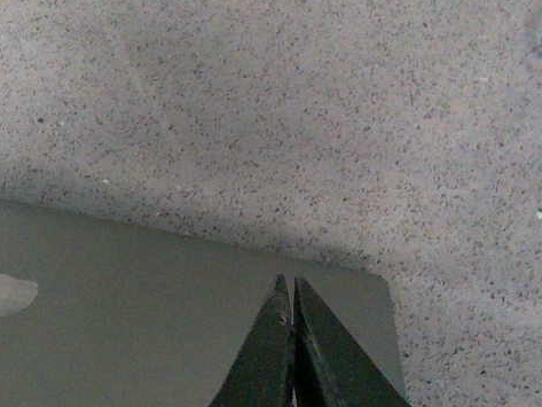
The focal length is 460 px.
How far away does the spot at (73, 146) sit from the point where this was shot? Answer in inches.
12

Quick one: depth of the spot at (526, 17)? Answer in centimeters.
30

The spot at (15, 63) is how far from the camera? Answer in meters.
0.32

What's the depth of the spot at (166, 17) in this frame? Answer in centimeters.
32

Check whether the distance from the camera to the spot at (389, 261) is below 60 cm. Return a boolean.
True

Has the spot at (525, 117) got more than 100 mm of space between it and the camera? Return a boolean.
True

